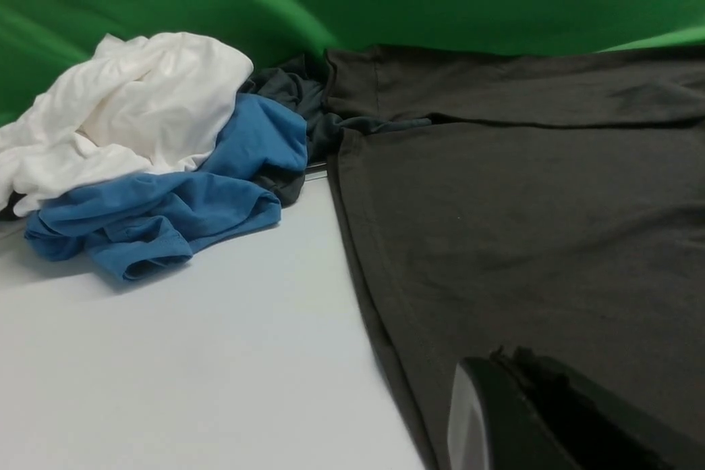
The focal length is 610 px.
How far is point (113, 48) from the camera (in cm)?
56.3
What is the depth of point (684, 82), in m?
0.587
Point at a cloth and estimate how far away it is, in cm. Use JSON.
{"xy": [142, 218], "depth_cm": 46.0}
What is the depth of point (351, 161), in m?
0.549
